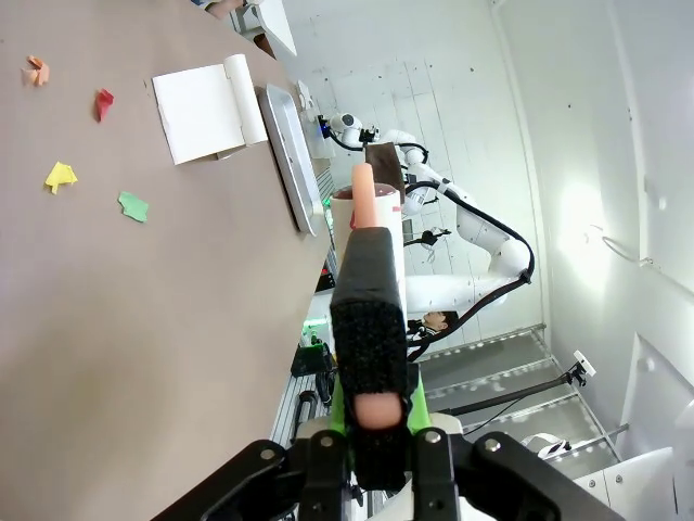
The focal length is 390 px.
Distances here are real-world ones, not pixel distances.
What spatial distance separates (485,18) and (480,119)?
3.530 feet

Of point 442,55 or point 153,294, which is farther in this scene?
point 442,55

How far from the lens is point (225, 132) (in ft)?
1.331

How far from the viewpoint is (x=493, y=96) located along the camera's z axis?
11.446 ft

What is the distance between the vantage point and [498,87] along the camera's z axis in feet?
11.325

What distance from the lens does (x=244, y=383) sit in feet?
1.400

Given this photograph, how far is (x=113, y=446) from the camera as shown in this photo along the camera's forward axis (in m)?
0.206

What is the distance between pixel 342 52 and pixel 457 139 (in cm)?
144.1

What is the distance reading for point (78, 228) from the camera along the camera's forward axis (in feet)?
0.741

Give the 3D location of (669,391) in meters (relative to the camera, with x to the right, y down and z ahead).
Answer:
(2.099, 0.815, 1.854)

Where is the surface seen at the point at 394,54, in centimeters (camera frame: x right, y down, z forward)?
(45.5, -208.1, 348.1)

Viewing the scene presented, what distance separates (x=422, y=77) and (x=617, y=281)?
258.3cm

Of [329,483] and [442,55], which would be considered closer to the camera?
[329,483]

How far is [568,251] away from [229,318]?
3474 millimetres

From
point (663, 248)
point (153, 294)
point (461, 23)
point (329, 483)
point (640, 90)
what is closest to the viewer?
point (329, 483)

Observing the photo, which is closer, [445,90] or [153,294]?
[153,294]

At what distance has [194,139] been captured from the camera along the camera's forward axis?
15.17 inches

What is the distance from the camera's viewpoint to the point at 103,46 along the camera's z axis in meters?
0.267

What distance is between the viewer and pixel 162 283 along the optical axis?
0.319 m

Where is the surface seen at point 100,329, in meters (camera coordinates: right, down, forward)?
(-0.168, 0.043, 0.229)

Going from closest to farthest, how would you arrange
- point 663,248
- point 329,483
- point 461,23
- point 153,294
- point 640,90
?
1. point 329,483
2. point 153,294
3. point 640,90
4. point 663,248
5. point 461,23

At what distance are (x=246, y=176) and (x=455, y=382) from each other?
12.456ft

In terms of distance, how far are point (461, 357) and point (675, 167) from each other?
3167 millimetres
